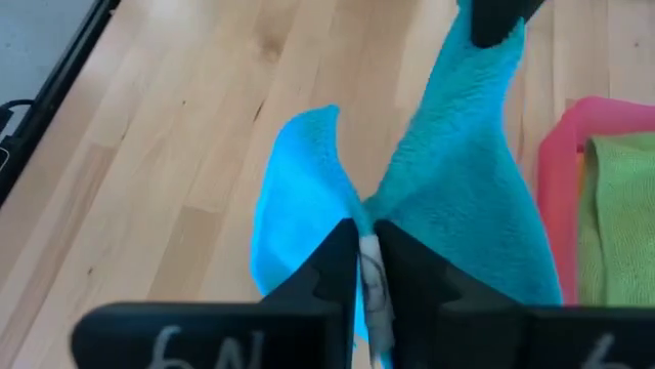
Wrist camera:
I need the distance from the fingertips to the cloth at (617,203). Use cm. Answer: About 29.4 centimetres
